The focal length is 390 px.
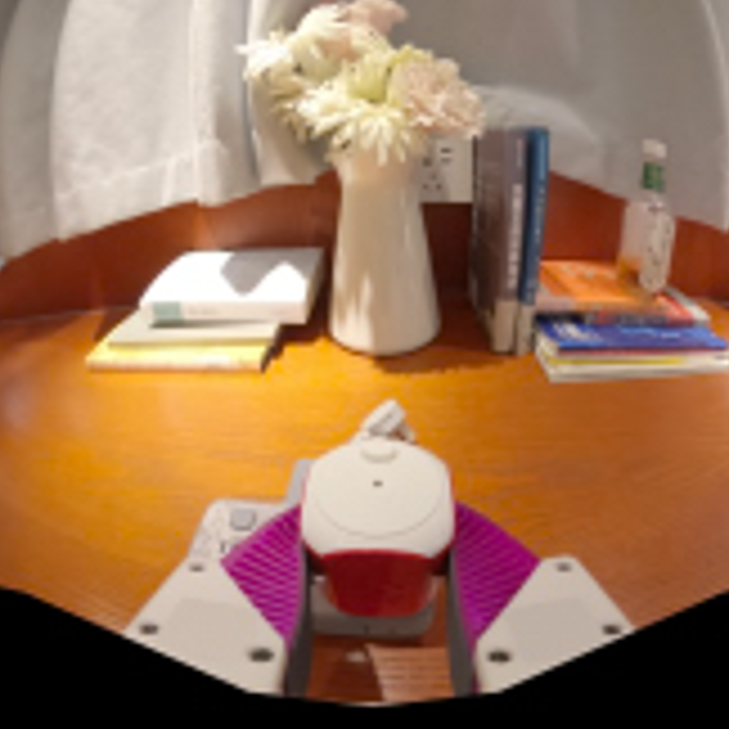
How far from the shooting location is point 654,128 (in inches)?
13.27

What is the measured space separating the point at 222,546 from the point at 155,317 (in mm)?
352

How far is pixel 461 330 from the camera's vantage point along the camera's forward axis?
1.520 ft

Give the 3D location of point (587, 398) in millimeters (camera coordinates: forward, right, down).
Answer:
(338, 215, 34)

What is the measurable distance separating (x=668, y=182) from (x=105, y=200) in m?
0.747

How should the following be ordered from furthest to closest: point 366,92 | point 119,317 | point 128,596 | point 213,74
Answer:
point 119,317 → point 213,74 → point 366,92 → point 128,596

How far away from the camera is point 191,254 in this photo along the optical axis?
54.1 centimetres

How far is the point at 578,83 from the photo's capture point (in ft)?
1.258

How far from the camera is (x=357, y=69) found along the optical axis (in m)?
0.260

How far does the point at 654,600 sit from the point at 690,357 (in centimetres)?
32.0

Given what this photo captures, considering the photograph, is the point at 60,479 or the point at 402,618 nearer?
the point at 402,618

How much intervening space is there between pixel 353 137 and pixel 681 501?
38.0 cm

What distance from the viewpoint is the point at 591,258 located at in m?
0.505

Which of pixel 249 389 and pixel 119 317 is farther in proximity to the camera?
pixel 119 317

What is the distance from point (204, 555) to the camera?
0.643 feet

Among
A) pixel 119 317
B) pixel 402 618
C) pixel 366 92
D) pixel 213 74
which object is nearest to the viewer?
pixel 402 618

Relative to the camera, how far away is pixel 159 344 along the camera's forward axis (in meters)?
0.443

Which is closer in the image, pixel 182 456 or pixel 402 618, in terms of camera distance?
pixel 402 618

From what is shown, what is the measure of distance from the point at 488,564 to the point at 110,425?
392mm

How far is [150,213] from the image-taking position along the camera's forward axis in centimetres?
53.0

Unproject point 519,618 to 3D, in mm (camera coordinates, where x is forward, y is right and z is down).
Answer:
(74, 36, 61)

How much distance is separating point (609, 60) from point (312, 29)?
0.424m

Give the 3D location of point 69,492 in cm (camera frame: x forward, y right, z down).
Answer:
(26.6, -26.9, 12.0)
